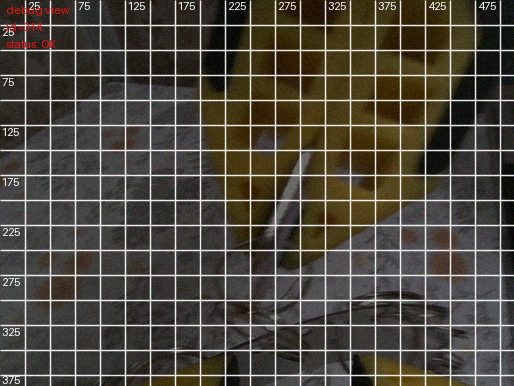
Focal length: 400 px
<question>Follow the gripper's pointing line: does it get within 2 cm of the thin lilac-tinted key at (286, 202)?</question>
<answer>No</answer>
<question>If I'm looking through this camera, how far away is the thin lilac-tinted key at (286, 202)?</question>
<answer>8 cm</answer>
